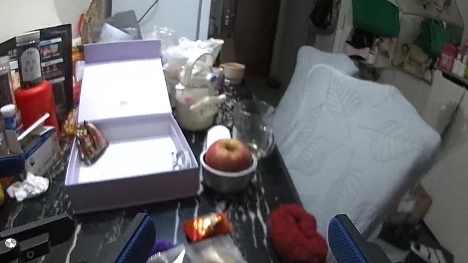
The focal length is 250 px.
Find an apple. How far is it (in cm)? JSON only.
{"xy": [230, 155], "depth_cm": 40.0}
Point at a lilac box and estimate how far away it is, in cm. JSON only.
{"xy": [124, 99], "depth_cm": 54.3}
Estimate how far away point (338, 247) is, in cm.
10.2
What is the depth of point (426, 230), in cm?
125.0
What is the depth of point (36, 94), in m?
0.391
